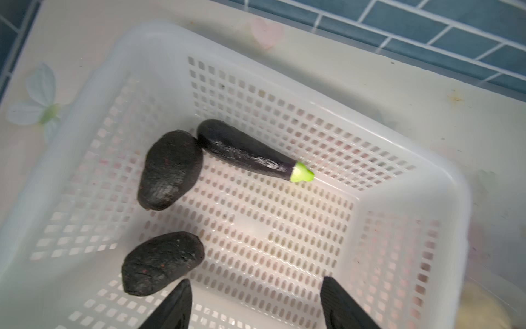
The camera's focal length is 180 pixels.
Operator: If you stood opposite the camera facing the lens, which side is the white basket at 371,226 on, right or left?
Robot: left
Operator: Is the right half of the image free of the part of the white basket at 371,226?
Robot: no
